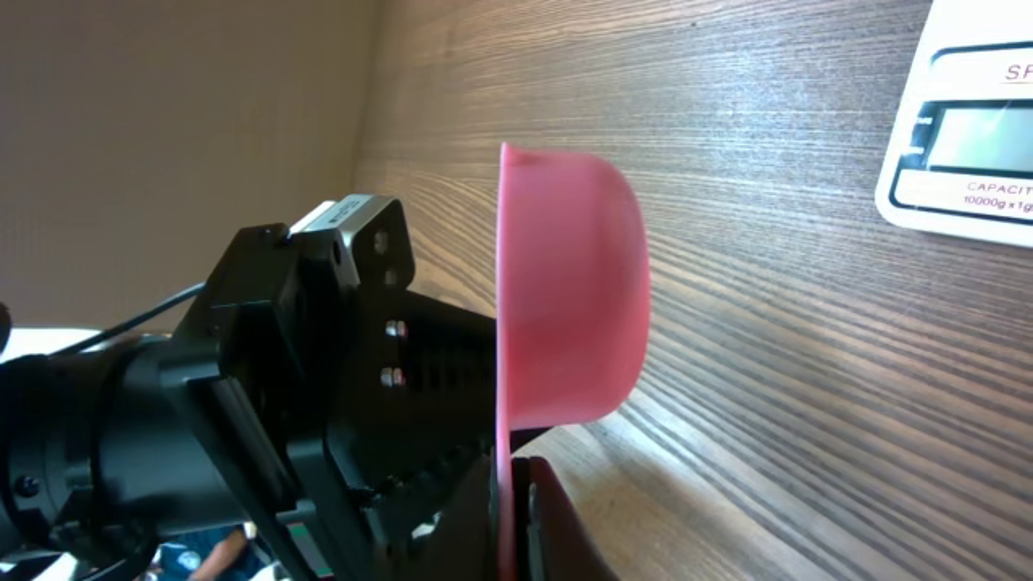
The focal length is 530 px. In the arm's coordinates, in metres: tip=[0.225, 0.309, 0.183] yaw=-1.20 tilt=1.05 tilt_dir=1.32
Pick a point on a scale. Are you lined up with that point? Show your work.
Scale: pixel (956, 178)
Going straight down, the gripper lands at: (908, 407)
Offset right in the image ≈ 0.025 m
Offset up in the image ≈ 0.083 m
Image right, in the arm's axes = (cos(yaw), sin(yaw)) = (cos(-1.20), sin(-1.20)) = (0.362, -0.932)
Image up, in the arm's axes = (-sin(yaw), cos(yaw)) = (0.932, 0.362)
Move = offset right × image right + offset up × image up = 0.025 × (0.362, -0.932) + 0.083 × (0.932, 0.362) = (0.086, 0.007) m
Target = tip + move = (0.225, 0.309) + (0.086, 0.007) = (0.311, 0.316) m
Length of the move = √(0.086² + 0.007²) = 0.086 m
Lined up (within 0.02 m)? 0.086 ≥ 0.02, so no
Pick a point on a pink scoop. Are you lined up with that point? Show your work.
Pink scoop: pixel (572, 255)
Going straight down, the gripper lands at: (908, 407)
Offset right in the image ≈ -0.005 m
Offset up in the image ≈ 0.044 m
Image right, in the arm's axes = (cos(yaw), sin(yaw)) = (cos(-1.20), sin(-1.20)) = (0.362, -0.932)
Image up, in the arm's axes = (-sin(yaw), cos(yaw)) = (0.932, 0.362)
Move = offset right × image right + offset up × image up = -0.005 × (0.362, -0.932) + 0.044 × (0.932, 0.362) = (0.039, 0.021) m
Target = tip + move = (0.225, 0.309) + (0.039, 0.021) = (0.264, 0.330) m
Length of the move = √(0.039² + 0.021²) = 0.044 m
Lined up (within 0.02 m)? 0.044 ≥ 0.02, so no
